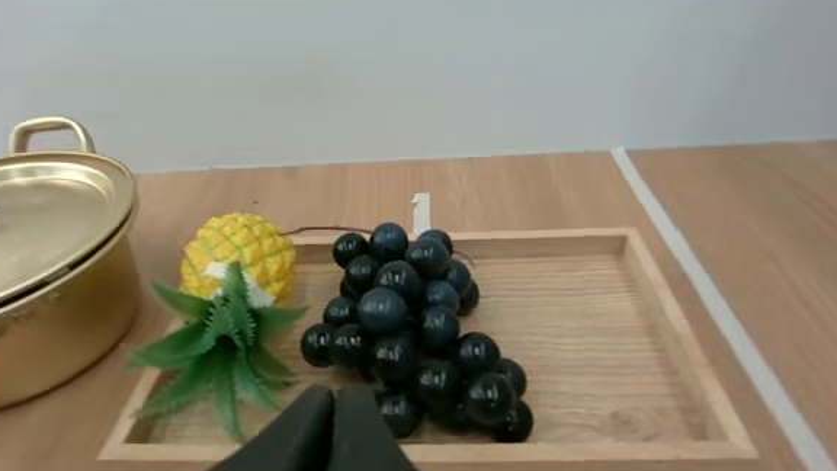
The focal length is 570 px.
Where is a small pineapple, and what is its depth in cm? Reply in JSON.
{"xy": [236, 256], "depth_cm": 27.3}
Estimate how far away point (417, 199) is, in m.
0.427
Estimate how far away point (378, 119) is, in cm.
46.1
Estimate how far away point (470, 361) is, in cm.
23.4
